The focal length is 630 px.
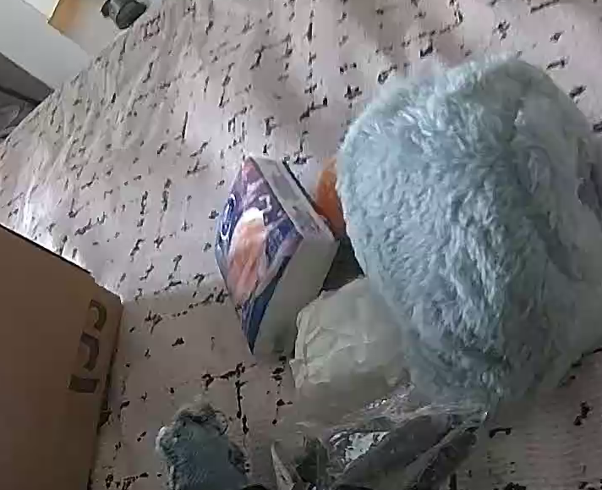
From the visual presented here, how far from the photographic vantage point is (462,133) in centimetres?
13.7

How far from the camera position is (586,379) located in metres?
0.160

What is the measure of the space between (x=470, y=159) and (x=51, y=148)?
49.6 centimetres

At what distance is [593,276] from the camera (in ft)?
0.454

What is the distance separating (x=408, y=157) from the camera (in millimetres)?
148

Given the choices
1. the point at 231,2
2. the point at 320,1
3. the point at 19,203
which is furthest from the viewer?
the point at 19,203

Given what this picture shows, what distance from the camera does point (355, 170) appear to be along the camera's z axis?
0.547 ft

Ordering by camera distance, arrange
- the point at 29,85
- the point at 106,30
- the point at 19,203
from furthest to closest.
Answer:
1. the point at 106,30
2. the point at 29,85
3. the point at 19,203

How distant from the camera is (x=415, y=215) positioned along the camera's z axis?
0.147m

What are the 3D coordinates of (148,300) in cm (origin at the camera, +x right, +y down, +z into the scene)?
(-7.7, 2.6, 31.2)

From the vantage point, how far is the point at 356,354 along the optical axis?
18.0 centimetres

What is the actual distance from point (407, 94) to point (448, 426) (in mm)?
84

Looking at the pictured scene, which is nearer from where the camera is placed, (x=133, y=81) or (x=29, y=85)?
(x=133, y=81)

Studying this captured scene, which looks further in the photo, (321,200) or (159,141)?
(159,141)

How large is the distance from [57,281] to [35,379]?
0.161 feet

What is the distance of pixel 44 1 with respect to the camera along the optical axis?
2.635 metres

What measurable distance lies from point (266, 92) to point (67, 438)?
0.674ft

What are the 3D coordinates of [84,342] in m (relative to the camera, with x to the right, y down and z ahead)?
(-0.106, 0.044, 0.292)

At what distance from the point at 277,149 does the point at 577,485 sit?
0.209 m

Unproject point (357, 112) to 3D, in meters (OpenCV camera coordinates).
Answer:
(0.025, -0.062, 0.292)

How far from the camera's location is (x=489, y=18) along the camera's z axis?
264mm

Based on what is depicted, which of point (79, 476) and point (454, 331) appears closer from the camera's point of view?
point (454, 331)

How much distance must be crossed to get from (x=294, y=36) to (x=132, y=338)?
0.195m
